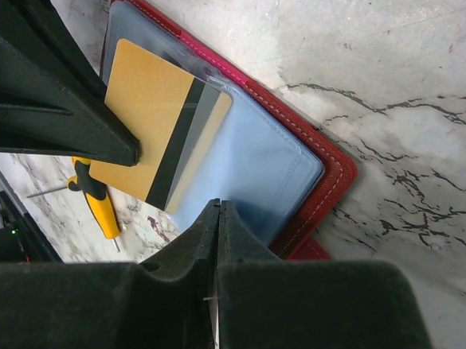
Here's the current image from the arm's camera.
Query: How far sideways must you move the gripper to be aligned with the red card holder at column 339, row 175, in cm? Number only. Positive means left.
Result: -4.4
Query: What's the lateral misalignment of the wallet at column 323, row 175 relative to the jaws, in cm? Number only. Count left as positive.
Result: -4.0
